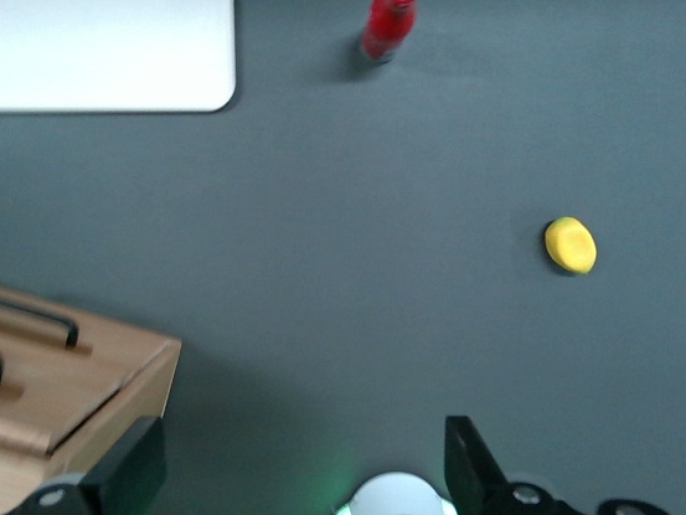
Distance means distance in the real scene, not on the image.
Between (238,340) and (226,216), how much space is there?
0.182 m

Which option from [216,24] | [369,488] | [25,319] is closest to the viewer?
[25,319]

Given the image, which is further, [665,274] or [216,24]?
[665,274]

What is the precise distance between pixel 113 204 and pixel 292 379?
35.8 centimetres

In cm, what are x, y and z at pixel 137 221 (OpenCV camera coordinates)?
(-28.9, -5.1, 66.2)

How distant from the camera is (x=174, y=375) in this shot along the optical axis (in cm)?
69.7

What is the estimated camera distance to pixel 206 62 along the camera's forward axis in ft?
2.087

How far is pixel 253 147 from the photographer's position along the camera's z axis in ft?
2.154

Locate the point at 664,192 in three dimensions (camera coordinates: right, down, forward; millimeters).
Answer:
(464, -93, 699)

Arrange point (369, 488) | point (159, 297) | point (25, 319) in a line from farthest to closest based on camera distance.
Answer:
1. point (369, 488)
2. point (159, 297)
3. point (25, 319)

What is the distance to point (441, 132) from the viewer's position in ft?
2.192

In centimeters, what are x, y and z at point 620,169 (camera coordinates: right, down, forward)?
(39.7, -12.6, 69.0)

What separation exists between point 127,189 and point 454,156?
45.9 cm

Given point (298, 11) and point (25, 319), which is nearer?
point (25, 319)

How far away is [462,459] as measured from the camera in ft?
0.390

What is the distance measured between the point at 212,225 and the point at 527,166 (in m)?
0.452

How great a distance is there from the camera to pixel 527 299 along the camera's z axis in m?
0.711

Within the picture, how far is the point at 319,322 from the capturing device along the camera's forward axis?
698 millimetres

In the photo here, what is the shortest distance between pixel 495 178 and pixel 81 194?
1.906 feet

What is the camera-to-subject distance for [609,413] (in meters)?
0.746

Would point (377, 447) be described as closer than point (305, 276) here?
No

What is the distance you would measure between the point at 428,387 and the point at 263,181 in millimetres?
390

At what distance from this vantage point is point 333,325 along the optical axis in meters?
0.700
